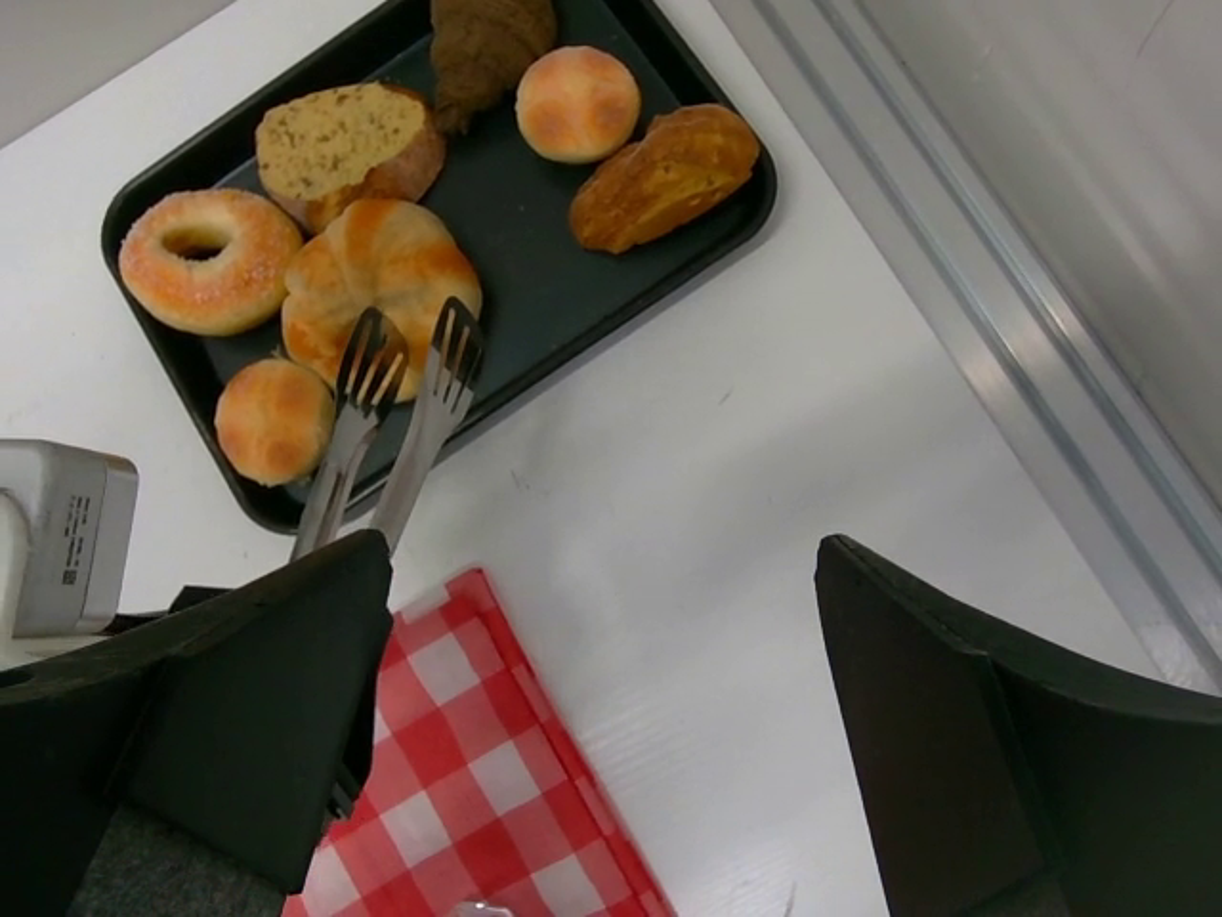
Which way the bread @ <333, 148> moves to reach the small round bun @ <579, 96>, left or right in the image: right.
To place the black tray @ <558, 297> at the bread, the robot would have to move it horizontally to the left in the image.
Sliding the black tray @ <558, 297> over to the bread would move it in the image in this vertical direction: up.
Vertical direction in the photo, the small round bun to the black tray @ <558, 297>: down.
